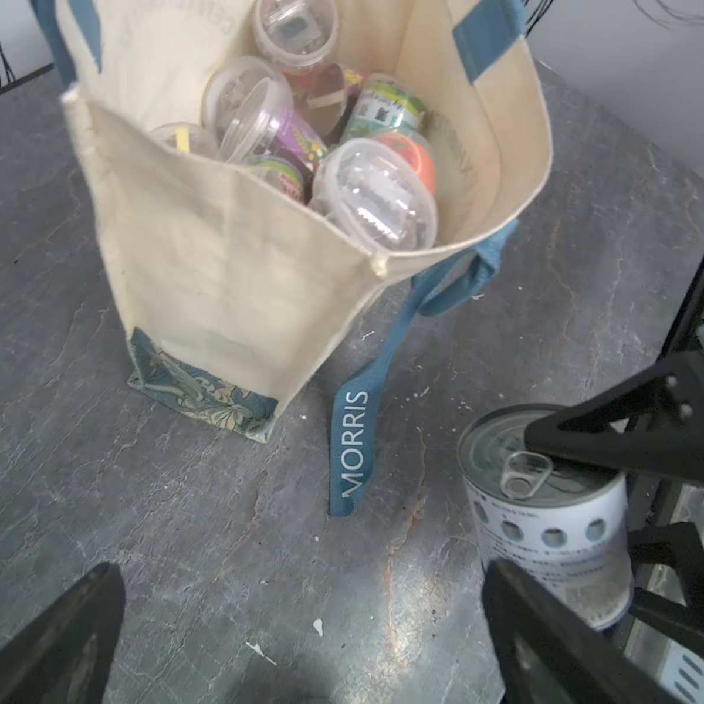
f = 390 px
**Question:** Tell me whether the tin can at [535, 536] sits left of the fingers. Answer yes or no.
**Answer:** No

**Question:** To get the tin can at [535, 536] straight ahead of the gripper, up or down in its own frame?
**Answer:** The gripper should go down.

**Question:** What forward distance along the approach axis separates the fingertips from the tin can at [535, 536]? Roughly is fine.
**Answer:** Around 6 centimeters to go.

